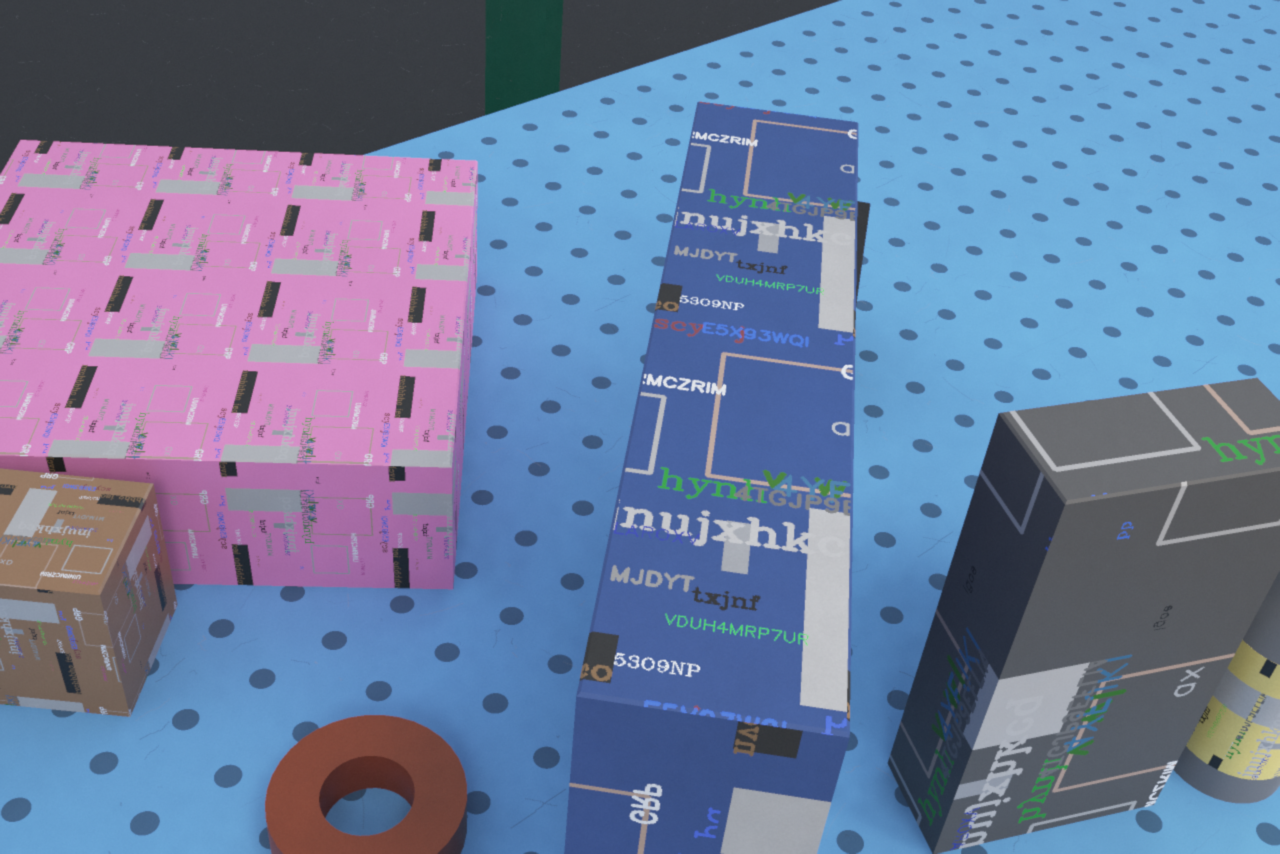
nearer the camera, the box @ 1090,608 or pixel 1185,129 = box @ 1090,608
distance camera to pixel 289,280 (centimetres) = 61.5
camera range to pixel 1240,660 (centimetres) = 49.1
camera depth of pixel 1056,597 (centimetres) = 41.6
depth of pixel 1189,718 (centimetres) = 48.7
